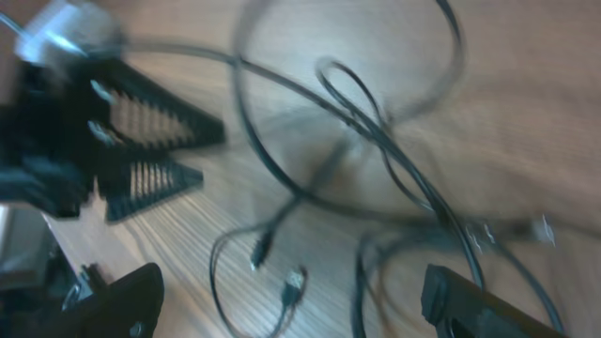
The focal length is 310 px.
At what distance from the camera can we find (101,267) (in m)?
0.522

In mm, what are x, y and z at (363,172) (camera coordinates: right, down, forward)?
(53, 3, 244)

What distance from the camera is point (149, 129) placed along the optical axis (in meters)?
0.158

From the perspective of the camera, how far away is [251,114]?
13.03 inches

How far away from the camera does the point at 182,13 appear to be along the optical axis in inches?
17.51

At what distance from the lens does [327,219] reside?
0.260 metres

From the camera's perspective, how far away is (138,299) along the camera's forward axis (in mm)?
79

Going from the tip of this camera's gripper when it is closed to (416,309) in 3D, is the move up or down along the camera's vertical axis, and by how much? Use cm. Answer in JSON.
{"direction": "down", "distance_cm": 6.3}

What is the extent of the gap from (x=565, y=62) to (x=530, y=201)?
8.3 cm

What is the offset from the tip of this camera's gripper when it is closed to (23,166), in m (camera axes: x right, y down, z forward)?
(-0.123, -0.035, 0.041)

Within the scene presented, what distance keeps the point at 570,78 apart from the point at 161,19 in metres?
0.522

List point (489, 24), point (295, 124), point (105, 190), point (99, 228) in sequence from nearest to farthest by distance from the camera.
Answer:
point (489, 24), point (105, 190), point (295, 124), point (99, 228)

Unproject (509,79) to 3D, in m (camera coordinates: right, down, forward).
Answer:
(0.134, -0.056, 0.191)

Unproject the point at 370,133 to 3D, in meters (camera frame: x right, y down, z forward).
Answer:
(0.058, -0.027, 0.244)

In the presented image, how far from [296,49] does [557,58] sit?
0.205m

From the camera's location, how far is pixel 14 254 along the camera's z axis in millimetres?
1660

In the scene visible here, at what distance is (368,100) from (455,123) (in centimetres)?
6.9

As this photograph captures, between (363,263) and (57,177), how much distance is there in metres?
0.202

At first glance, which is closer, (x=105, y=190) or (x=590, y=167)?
(x=590, y=167)

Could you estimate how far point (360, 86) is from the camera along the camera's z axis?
0.254 m

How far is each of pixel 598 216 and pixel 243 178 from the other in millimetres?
275

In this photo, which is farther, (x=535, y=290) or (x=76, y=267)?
(x=76, y=267)

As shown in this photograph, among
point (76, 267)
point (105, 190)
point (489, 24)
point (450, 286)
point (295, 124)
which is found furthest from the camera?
point (76, 267)

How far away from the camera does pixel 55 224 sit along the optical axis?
69.7 centimetres

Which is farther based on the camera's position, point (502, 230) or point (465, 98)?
point (465, 98)

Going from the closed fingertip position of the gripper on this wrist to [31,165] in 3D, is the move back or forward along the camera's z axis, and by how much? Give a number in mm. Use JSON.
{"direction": "forward", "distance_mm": 41}

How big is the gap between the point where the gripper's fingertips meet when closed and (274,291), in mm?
209
